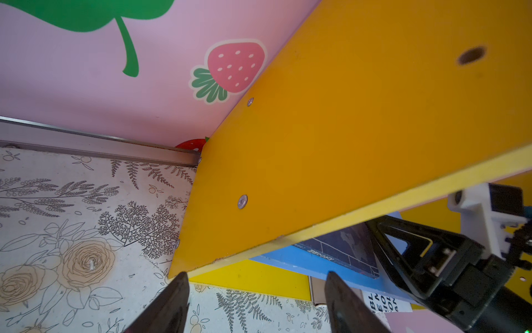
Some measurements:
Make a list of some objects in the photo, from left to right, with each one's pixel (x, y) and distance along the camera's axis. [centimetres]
1. red strawberry object: [197, 144], 32.1 cm
2. red strawberry object: [232, 67], 21.9 cm
3. yellow shelf: [246, 275], 26.4 cm
4. yellow shelf: [370, 109], 8.7 cm

